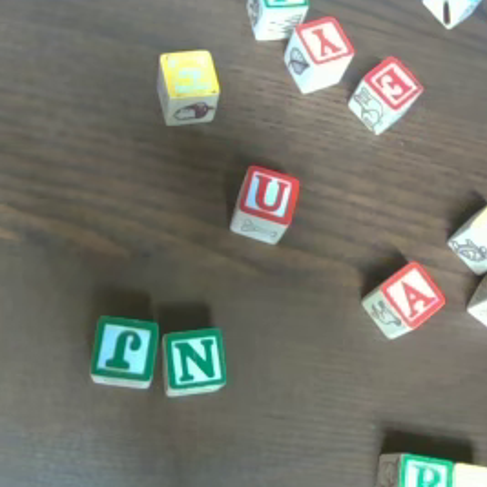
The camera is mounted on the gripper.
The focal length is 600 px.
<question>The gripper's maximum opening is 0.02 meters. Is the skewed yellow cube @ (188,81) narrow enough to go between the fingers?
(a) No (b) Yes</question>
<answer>(a)</answer>
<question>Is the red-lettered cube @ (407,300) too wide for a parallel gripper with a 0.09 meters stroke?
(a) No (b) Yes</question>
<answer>(a)</answer>
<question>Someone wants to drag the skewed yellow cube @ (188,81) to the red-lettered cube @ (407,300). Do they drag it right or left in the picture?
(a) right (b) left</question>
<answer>(a)</answer>
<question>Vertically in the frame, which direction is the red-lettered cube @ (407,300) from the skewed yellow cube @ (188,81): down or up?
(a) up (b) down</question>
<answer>(b)</answer>
